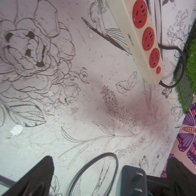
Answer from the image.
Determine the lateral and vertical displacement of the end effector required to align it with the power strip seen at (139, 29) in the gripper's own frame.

Right 2 inches / up 3 inches.

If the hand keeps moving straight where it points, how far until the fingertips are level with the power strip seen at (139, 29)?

6 inches.

